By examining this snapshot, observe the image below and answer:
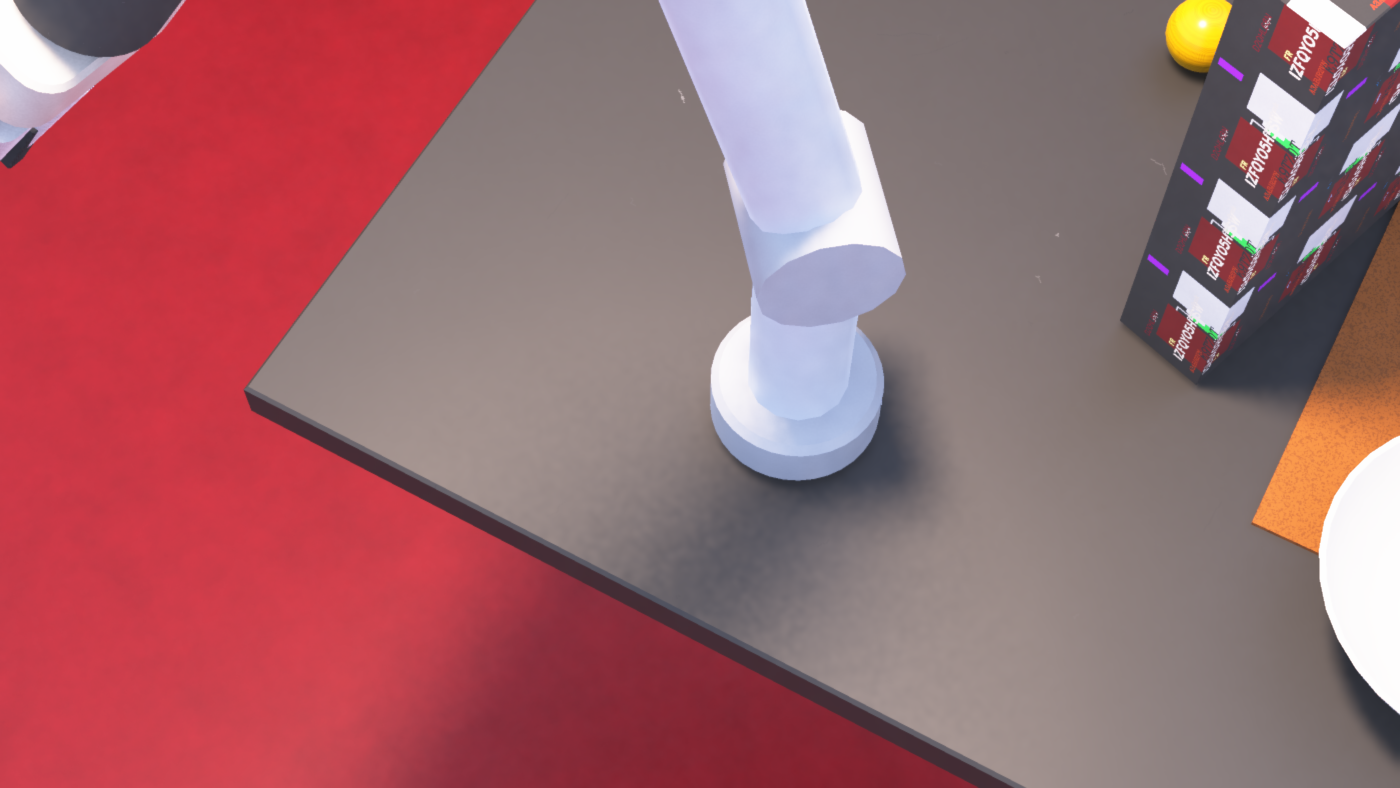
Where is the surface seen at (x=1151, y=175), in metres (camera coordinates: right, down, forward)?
(0.250, -0.121, 1.177)

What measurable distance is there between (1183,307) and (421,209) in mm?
411

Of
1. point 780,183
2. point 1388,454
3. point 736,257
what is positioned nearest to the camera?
point 780,183

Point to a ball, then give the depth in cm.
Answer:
(1196,32), 117.8 cm

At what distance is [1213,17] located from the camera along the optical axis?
1177mm

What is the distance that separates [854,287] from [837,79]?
11.87 inches

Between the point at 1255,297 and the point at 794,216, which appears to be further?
the point at 1255,297

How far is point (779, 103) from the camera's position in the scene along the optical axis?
2.702 feet

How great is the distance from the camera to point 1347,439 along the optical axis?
1096mm

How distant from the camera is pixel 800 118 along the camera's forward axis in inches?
32.99

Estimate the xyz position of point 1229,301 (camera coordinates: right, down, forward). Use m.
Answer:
(0.259, -0.045, 1.038)

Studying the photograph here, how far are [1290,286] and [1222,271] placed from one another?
0.336ft

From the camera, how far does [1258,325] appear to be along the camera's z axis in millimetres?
1121

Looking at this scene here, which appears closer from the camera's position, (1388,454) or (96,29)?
(96,29)

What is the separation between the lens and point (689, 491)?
1.082 m

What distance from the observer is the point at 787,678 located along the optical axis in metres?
1.047

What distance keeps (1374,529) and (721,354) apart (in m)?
0.336

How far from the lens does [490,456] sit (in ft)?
3.578
